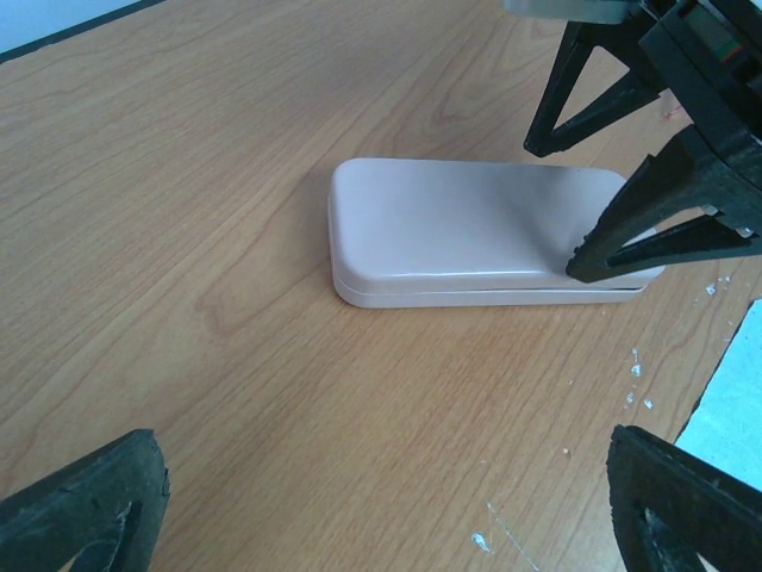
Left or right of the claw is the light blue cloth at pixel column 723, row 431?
Right.
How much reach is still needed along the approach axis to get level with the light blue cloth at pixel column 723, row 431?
99 millimetres.
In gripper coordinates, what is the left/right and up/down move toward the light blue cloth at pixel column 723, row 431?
Right 161 millimetres, then down 82 millimetres.
